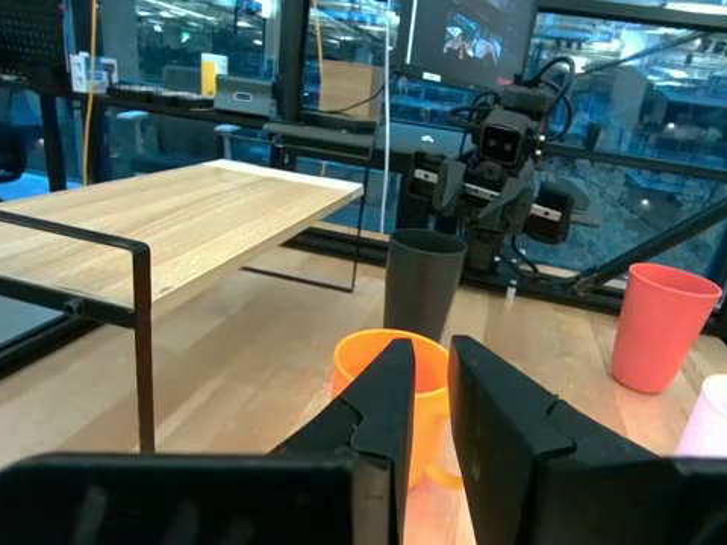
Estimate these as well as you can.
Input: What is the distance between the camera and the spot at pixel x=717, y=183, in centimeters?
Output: 229.2 cm
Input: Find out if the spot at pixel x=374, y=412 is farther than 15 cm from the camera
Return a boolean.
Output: false
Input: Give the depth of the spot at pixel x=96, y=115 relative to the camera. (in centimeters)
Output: 238.7 cm
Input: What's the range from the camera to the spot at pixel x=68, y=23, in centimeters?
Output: 219.9 cm
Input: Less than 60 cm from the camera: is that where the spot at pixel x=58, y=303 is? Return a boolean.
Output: true
